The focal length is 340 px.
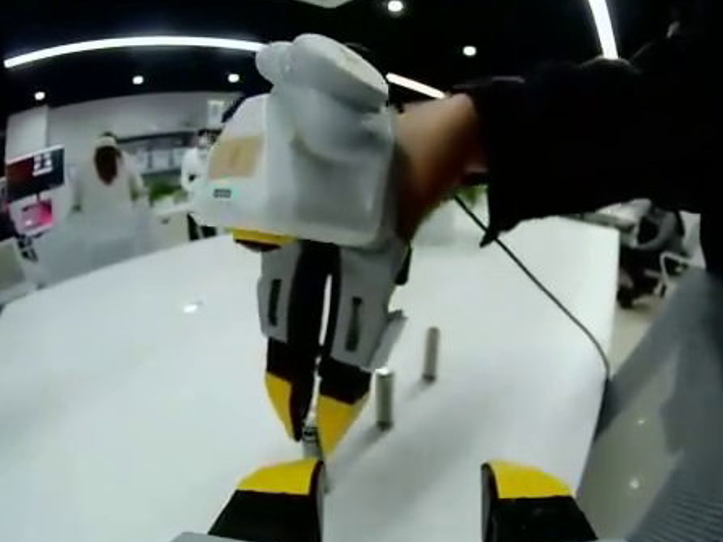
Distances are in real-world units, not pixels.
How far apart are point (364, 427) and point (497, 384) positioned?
151 mm

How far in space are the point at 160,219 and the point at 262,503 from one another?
2.802 metres

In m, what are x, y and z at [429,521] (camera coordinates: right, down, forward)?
(0.039, 0.164, 0.179)

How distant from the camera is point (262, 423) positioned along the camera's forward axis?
0.280m

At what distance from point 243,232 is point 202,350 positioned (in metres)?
0.350

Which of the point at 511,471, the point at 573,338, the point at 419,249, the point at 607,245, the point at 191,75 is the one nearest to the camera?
the point at 511,471

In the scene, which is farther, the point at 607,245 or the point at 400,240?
the point at 607,245

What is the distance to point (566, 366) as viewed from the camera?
0.344 metres

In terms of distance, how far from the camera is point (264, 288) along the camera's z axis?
18.7cm

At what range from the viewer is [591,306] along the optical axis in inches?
20.23

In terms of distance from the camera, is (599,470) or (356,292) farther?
(599,470)

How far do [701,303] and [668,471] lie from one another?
162mm

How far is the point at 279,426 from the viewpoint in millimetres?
277

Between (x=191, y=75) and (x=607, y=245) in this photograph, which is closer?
(x=607, y=245)

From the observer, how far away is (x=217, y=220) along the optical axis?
4.49 inches

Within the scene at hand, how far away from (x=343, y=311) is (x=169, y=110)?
4898 mm

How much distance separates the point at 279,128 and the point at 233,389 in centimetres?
30.1

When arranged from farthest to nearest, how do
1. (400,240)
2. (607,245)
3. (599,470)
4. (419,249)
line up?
(607,245)
(419,249)
(599,470)
(400,240)

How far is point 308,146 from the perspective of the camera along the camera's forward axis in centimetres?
10.0

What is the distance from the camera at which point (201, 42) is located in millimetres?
3205

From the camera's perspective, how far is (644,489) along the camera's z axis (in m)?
0.140

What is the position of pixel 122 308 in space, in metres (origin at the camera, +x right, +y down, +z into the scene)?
(-0.474, 0.058, 0.552)

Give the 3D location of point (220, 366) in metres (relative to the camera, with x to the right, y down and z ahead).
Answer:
(-0.169, 0.107, 0.371)
